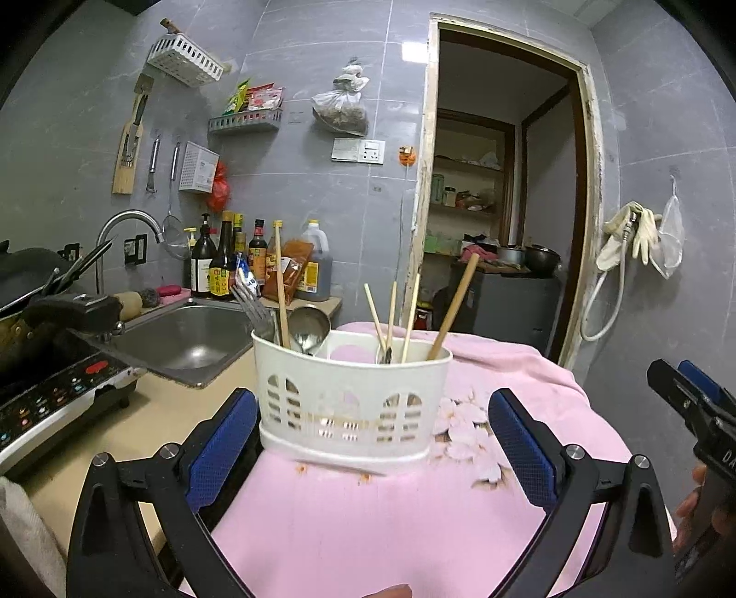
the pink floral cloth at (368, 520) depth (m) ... 0.193
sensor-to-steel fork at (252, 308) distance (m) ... 0.255
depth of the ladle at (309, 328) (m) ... 0.277
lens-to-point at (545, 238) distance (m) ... 1.475
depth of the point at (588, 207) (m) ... 0.837
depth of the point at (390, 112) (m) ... 0.790
